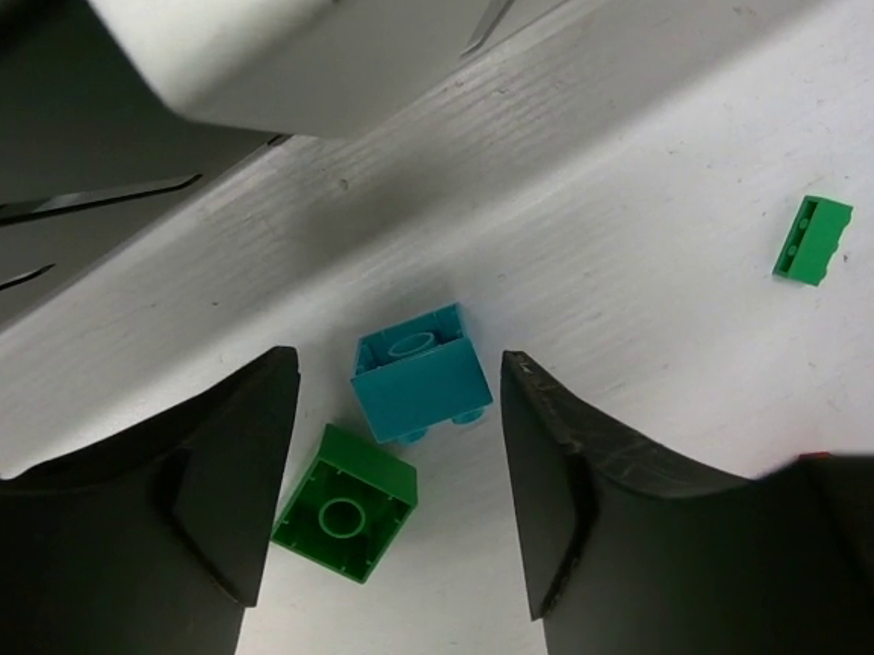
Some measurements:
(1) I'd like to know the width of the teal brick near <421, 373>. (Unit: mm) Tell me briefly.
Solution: About 31 millimetres, judging by the image.
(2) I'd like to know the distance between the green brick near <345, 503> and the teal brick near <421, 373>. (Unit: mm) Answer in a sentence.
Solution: It comes to 54 millimetres.
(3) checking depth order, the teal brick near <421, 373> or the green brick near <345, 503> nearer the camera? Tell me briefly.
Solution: Should be the teal brick.
